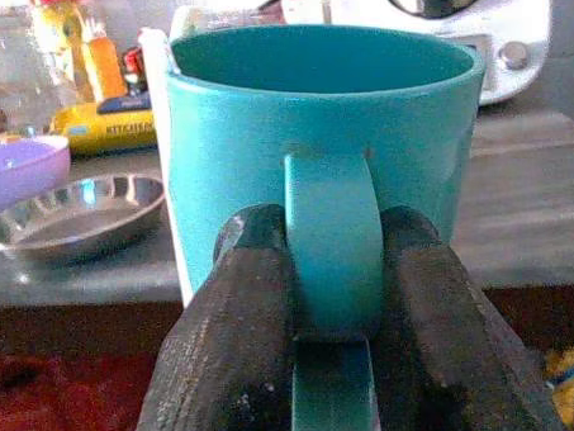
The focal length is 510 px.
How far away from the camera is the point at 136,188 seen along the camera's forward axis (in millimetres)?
492

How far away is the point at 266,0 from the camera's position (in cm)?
91.8

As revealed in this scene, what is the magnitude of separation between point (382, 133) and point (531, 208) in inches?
12.95

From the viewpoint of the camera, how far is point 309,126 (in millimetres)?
88

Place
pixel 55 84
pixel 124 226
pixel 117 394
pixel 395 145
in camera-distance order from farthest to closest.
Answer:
pixel 55 84 > pixel 117 394 > pixel 124 226 > pixel 395 145

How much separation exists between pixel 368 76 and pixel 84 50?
0.77 metres

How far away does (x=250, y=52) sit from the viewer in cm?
15.3

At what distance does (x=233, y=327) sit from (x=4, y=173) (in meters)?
0.49

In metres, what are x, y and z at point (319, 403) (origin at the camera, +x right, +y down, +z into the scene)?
(0.006, 0.032, 0.088)

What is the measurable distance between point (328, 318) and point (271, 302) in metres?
0.01

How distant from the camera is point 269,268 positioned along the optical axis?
7.3cm

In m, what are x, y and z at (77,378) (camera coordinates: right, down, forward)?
(-0.288, 0.224, 0.707)

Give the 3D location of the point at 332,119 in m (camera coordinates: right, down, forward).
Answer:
(0.008, -0.016, 0.087)

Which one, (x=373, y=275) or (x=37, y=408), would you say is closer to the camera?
(x=373, y=275)

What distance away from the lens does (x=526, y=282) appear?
31.4 centimetres

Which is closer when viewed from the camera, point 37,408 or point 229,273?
point 229,273

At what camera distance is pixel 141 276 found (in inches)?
14.71

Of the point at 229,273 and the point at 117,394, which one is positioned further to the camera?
the point at 117,394

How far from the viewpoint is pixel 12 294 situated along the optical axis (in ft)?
1.31

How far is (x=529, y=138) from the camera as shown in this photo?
52.7 centimetres

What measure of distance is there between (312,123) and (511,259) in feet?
0.88

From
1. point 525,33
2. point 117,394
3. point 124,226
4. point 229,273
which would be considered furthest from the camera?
point 117,394
